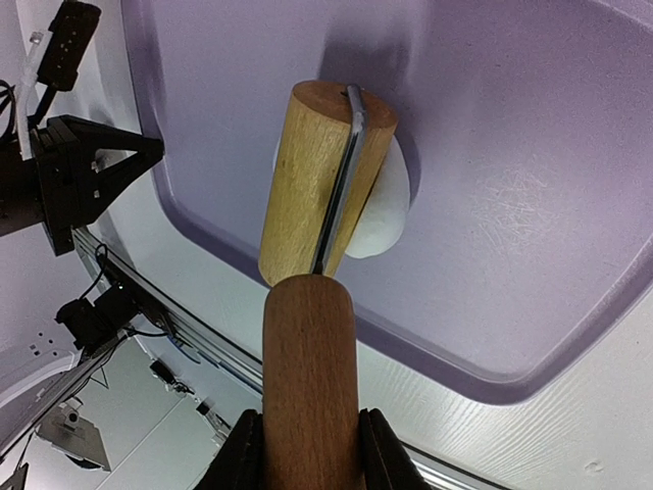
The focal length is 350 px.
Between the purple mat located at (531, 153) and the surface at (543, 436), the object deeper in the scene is the surface at (543, 436).
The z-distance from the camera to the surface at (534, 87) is 0.09 m.
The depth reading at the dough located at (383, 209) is 0.13 m.
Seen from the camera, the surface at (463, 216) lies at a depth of 0.13 m.
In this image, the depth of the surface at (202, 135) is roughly 0.18 m.
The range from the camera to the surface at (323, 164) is 0.11 m.
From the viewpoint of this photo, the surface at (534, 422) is 0.18 m away.
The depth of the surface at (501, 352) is 0.16 m.
